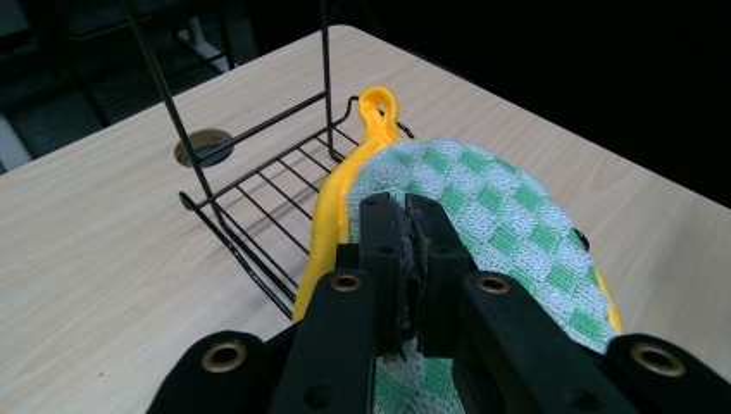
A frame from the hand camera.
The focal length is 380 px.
Input: Depth-wise, which is further back, the spot at (126, 81) or the spot at (395, 302)?
Output: The spot at (126, 81) sits farther back.
Input: Depth-wise, which is further back, the spot at (124, 302) or the spot at (393, 168)?
Output: The spot at (124, 302) sits farther back.
Input: Depth-wise, which is further back, the spot at (662, 252) or the spot at (507, 107)?
Output: The spot at (507, 107) sits farther back.
Input: Checking: how far is the spot at (478, 378) from my camera right now?
Output: Somewhere near 7.0 centimeters.
Input: Not the pixel distance, the real one: how far is the spot at (124, 302) from the spot at (126, 81)?
Output: Somewhere around 147.8 centimeters.
